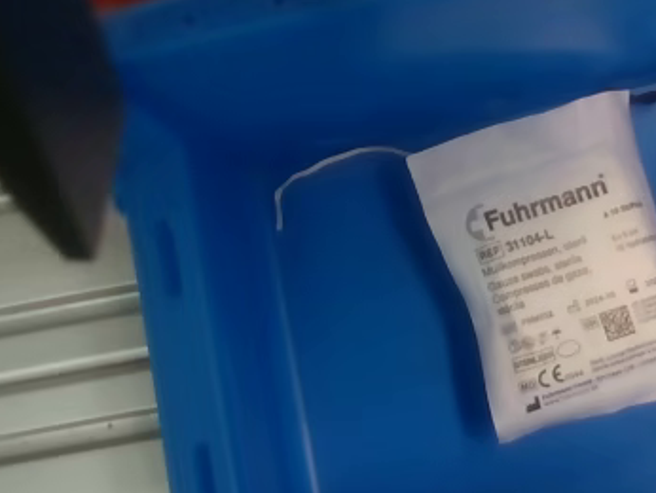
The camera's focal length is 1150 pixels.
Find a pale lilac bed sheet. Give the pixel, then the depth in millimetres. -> I don't see any pale lilac bed sheet in this image.
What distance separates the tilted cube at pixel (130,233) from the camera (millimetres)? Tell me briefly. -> No tilted cube in view, so I can't say.
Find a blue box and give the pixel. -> (292,401)
